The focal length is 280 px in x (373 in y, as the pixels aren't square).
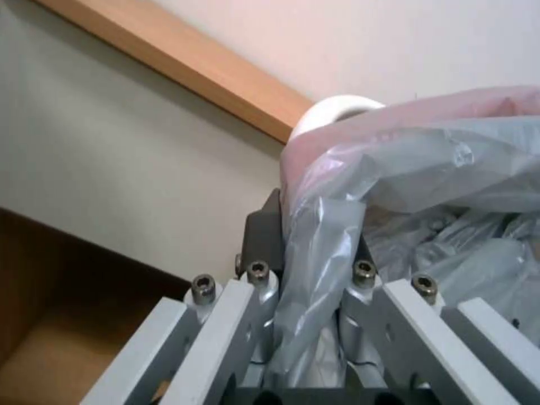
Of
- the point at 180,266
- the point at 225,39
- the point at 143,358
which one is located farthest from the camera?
the point at 225,39

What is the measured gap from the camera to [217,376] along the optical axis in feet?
0.208

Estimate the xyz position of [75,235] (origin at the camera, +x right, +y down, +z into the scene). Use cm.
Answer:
(-18.6, 2.4, 26.1)

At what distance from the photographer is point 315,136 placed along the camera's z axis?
11.1 centimetres

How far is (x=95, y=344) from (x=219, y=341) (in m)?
0.466

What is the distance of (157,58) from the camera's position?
0.682ft

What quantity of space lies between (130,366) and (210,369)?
0.020m

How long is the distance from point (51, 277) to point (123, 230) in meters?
0.252

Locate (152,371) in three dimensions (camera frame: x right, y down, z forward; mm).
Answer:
(-30, 32, 68)

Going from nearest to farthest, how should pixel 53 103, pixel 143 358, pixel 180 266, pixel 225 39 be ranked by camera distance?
pixel 143 358
pixel 53 103
pixel 180 266
pixel 225 39

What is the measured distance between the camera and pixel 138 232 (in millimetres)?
265

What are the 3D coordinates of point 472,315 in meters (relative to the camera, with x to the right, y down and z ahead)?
(0.057, 0.024, 0.077)

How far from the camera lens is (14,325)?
1.162 feet

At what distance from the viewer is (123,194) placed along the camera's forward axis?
0.825ft

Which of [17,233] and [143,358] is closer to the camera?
[143,358]

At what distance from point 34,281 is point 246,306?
1.396 ft

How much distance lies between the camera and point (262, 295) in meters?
0.092

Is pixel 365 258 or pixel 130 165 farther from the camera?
pixel 130 165

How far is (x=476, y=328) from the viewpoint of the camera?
7.4cm

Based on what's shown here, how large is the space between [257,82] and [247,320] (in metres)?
0.284

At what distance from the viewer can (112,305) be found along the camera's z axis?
48.4 cm

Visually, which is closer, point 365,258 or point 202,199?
point 365,258

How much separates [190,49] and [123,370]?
260mm
